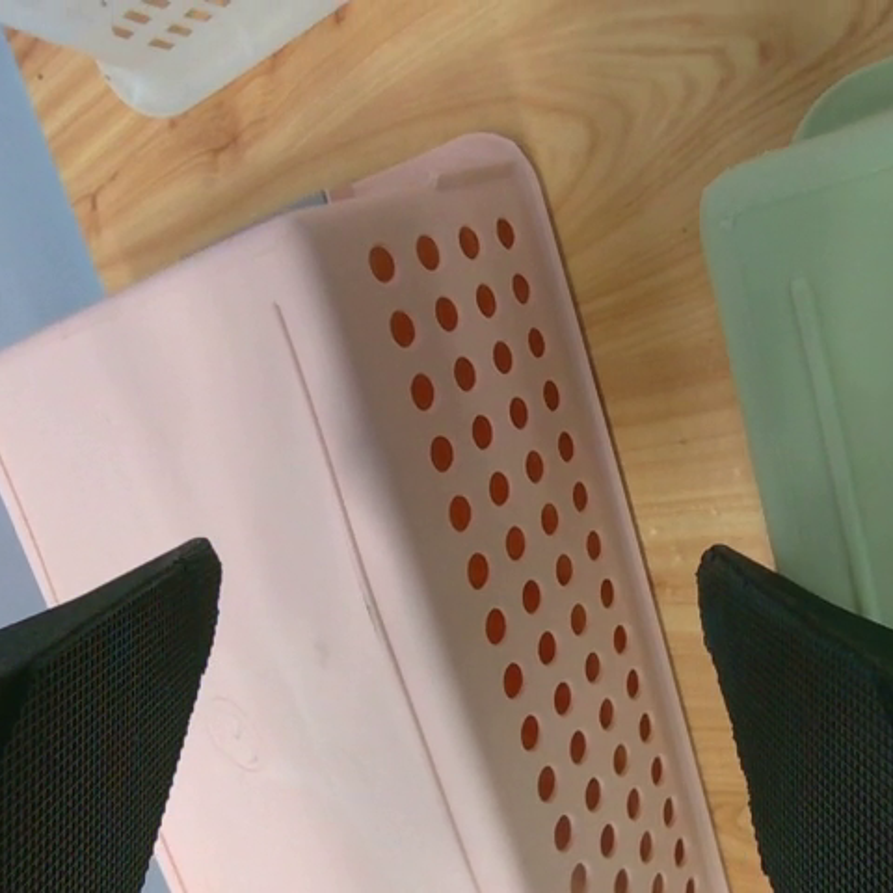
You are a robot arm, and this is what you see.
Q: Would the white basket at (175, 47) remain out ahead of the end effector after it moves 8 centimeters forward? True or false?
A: True.
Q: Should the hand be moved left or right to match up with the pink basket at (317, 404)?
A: Left.
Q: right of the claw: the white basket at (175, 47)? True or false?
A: False.
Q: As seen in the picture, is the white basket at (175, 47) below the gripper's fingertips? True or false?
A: False.
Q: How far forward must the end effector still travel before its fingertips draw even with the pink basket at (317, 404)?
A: 3.7 centimeters.
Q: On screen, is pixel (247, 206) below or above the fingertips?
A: Above.
